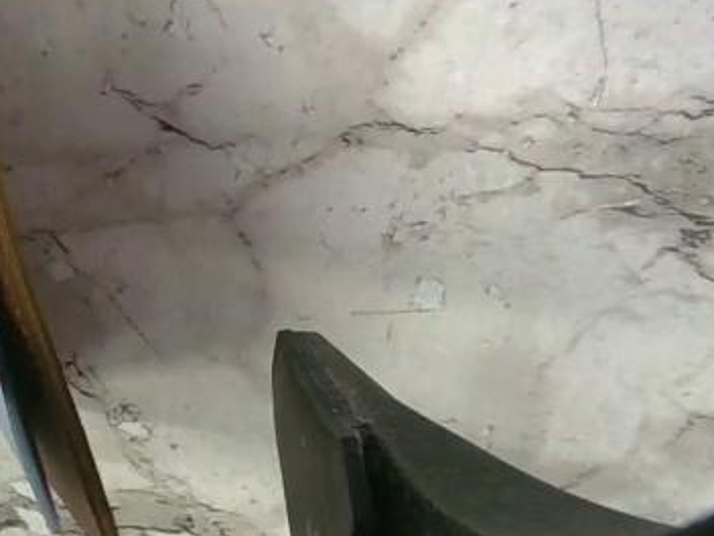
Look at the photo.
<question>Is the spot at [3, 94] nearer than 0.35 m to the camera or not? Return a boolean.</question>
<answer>True</answer>
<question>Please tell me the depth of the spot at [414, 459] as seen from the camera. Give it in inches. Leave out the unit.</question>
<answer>3.6</answer>
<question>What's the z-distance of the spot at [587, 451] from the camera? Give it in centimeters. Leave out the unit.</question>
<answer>21.3</answer>
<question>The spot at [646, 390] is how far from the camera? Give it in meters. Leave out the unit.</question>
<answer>0.206</answer>
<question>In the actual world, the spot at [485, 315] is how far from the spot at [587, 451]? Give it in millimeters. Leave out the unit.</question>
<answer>42</answer>
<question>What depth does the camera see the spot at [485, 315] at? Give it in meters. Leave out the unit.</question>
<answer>0.198</answer>
